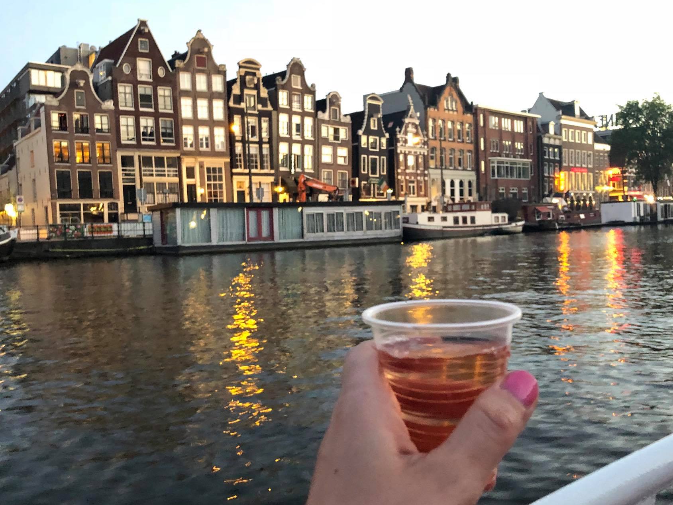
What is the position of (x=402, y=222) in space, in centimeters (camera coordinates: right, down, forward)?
(500, -227, 5093)

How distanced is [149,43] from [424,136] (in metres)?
29.1

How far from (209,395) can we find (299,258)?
961 inches

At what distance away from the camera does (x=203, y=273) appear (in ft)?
78.9

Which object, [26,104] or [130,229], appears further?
[26,104]

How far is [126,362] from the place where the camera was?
906cm

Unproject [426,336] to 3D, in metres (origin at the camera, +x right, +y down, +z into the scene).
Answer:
(0.17, 0.16, 1.29)

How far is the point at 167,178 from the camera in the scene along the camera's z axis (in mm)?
49504

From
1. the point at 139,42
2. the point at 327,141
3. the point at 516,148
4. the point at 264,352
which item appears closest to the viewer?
the point at 264,352

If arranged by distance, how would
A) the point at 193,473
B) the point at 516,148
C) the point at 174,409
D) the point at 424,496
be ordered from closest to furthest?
the point at 424,496 → the point at 193,473 → the point at 174,409 → the point at 516,148

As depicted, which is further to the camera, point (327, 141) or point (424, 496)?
point (327, 141)

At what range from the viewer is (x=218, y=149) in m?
51.0

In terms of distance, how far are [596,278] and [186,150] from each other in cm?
3733

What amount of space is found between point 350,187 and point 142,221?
21247mm

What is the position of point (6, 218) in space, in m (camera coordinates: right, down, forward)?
(-28.03, -2.91, 56.53)

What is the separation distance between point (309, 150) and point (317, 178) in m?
2.46

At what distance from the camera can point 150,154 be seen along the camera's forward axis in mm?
48423

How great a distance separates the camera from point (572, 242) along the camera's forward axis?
37.8 m

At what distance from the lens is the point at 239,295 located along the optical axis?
16619 mm

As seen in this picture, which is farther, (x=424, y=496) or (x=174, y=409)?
(x=174, y=409)

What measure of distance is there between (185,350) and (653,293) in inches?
405

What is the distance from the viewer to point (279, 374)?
8.19 m

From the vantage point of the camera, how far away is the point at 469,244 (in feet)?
135
